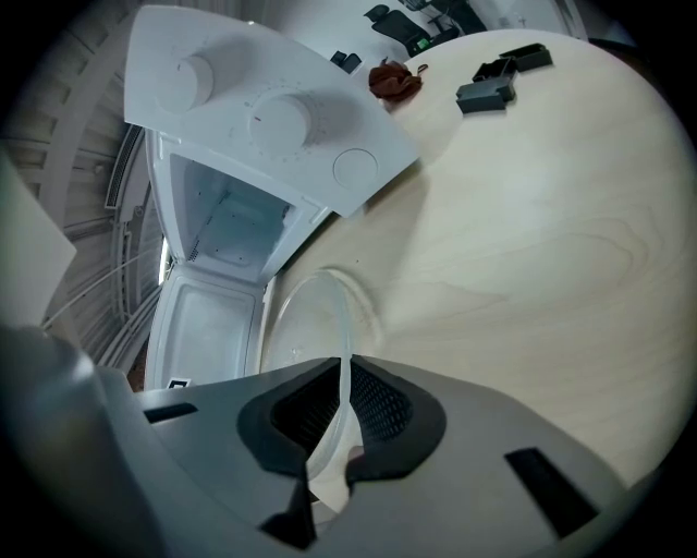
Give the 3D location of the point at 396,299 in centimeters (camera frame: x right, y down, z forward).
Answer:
(3.7, 1.6, 11.6)

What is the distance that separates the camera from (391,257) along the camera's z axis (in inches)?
5.15

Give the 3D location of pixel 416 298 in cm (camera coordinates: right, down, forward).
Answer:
(4.7, 1.4, 10.4)

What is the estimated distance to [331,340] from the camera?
0.514 ft

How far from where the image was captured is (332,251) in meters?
0.21

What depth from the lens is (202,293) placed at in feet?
1.01

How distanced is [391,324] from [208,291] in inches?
16.11

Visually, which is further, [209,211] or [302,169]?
[209,211]

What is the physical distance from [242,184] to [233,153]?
0.39 metres

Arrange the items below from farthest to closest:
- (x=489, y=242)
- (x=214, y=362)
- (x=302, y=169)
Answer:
(x=214, y=362), (x=302, y=169), (x=489, y=242)

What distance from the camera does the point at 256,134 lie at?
0.08m

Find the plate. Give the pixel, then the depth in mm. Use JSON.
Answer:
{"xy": [310, 317], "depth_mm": 201}

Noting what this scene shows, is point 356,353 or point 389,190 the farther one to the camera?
point 389,190

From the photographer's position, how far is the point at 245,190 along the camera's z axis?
408 mm

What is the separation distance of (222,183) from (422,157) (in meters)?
0.50

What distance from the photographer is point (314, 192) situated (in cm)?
13.9

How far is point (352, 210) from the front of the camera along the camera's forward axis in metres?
0.16
